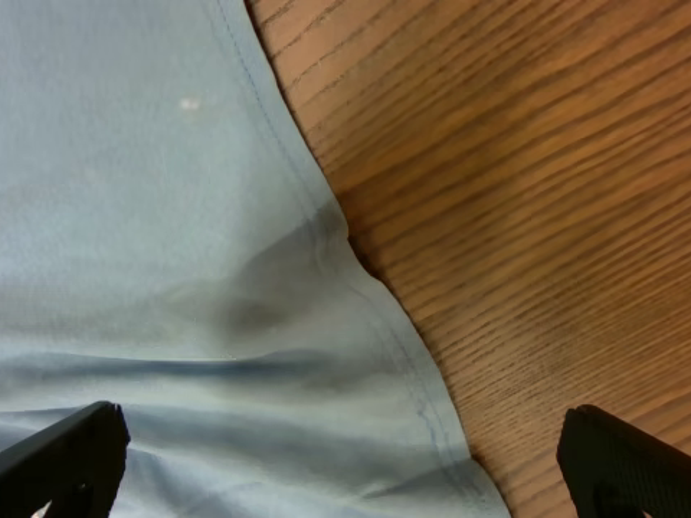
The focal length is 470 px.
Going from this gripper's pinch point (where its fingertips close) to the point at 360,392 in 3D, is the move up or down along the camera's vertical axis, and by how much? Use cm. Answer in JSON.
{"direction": "down", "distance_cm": 2.8}

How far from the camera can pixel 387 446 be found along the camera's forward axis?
0.229 m

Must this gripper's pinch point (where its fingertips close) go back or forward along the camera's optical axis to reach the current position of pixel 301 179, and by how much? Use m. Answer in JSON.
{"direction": "forward", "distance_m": 0.096}

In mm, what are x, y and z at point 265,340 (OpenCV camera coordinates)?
(-36, 37, 213)

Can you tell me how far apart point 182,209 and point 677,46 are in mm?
202

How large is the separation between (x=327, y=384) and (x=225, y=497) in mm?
86

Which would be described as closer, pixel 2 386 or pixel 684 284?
pixel 684 284

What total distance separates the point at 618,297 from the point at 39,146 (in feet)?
0.828

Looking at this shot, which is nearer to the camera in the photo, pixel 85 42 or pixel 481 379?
pixel 85 42

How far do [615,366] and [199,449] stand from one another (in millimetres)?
202

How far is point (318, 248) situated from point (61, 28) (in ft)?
0.428

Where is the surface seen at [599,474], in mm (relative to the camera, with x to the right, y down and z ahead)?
(44, 38, 81)

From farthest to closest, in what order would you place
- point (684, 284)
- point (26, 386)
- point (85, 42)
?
point (26, 386) → point (684, 284) → point (85, 42)

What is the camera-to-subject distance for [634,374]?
0.213 m

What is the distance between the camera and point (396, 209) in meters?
0.193

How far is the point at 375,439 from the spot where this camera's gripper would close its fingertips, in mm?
144

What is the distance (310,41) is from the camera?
0.574 feet

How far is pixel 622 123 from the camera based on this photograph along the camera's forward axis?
0.181 metres

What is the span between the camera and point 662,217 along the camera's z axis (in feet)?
0.629

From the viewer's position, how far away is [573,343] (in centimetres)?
20.9

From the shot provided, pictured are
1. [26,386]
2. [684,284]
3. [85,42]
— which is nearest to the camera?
[85,42]

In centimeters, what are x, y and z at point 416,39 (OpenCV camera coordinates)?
(2.7, -8.2, 17.4)

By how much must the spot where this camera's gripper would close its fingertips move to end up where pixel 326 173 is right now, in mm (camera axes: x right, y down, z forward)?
(-7, -69, 95)

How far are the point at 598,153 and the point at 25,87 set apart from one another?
0.229 meters

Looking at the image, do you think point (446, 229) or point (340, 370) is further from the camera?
point (340, 370)

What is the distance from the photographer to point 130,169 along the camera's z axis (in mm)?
191

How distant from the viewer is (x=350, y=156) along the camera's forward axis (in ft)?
0.615
